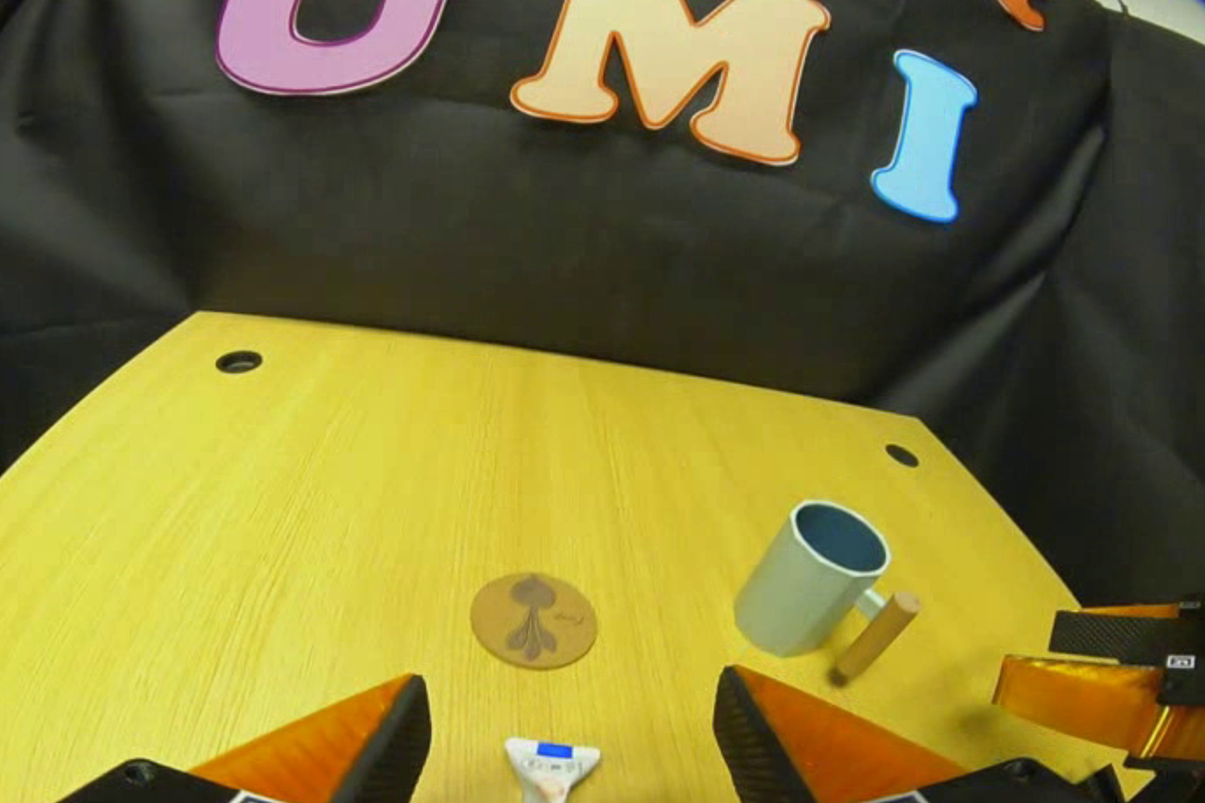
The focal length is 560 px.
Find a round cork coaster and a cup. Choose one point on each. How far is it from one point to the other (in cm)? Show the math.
Round cork coaster: at (528, 611), depth ~ 34.9 cm
Cup: at (825, 532), depth ~ 35.9 cm
Offset in the image plane ~ 21.0 cm
Depth offset = 35.9 - 34.9 = 1.0 cm
Straight-line distance = sqrt(offset in the image plane**2 + depth offset**2) = sqrt(21.0**2 + 1.0**2) = 21.0 cm
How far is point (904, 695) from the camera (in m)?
0.329
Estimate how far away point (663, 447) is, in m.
0.570
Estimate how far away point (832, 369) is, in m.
0.761
